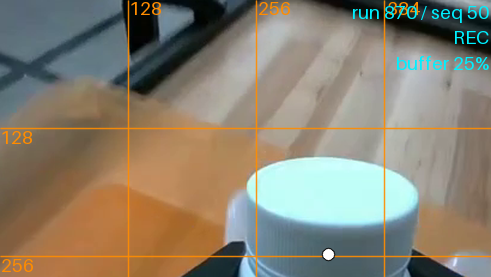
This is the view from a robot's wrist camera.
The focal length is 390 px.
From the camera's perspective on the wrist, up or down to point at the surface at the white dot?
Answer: In my own camera frame, to point at the surface at the white dot I have to go up.
